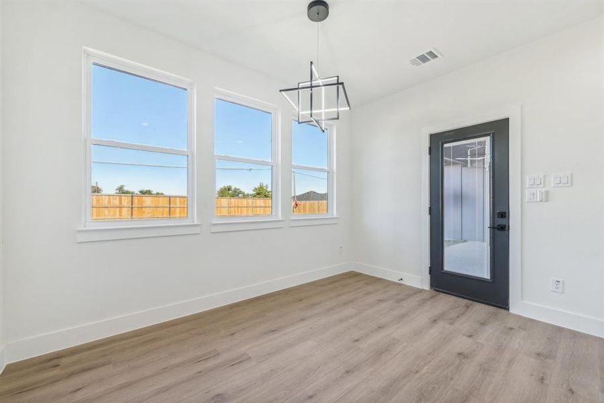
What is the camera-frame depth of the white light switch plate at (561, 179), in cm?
262.5
